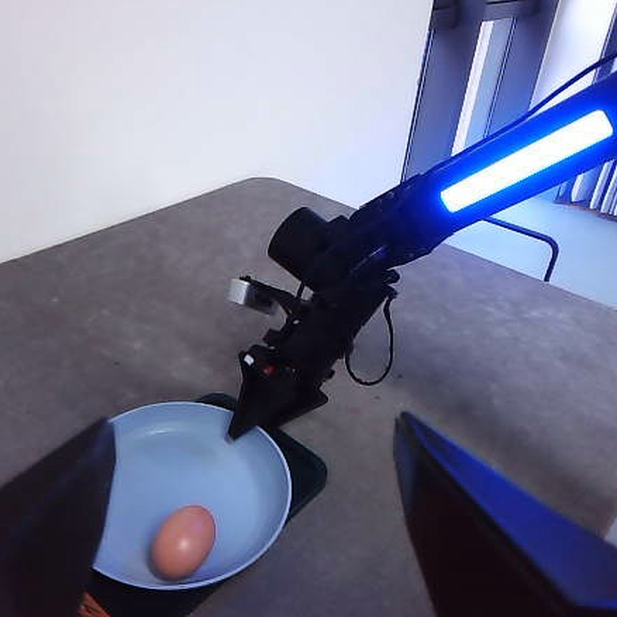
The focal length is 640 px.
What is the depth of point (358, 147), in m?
1.562
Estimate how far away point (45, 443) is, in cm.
62.6
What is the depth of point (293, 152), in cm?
135.9
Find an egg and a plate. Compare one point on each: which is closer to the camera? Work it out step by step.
Egg: at (182, 543), depth ≈ 50.3 cm
Plate: at (204, 462), depth ≈ 61.4 cm
Compare the depths: 50.3 < 61.4
Closer to the camera: egg
